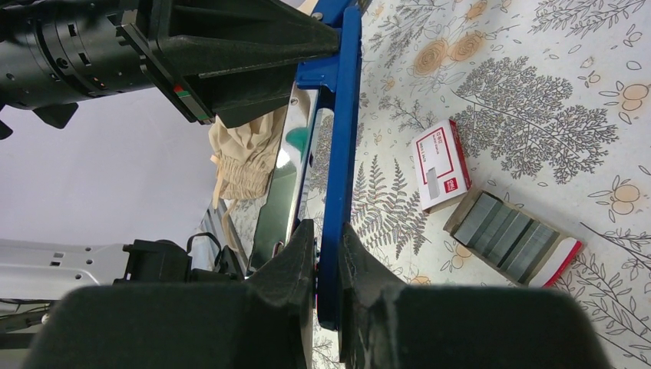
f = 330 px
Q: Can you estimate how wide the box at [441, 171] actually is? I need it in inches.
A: approx. 1.5 in
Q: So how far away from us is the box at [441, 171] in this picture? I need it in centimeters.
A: approx. 25.6 cm
